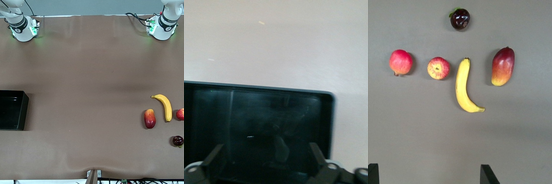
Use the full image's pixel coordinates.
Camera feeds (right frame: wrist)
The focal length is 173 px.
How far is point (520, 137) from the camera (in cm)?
62.3
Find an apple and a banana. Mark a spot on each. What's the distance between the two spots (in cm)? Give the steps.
Apple: at (439, 67), depth ≈ 54.4 cm
Banana: at (463, 87), depth ≈ 57.5 cm
Difference in the image plane ≈ 9.9 cm
Depth difference = 57.5 - 54.4 = 3.1 cm
Total distance = √(difference in the image plane² + depth difference²) = √(9.9² + 3.1²) = 10.4 cm
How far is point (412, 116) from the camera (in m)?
0.650
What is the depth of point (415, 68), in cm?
61.5
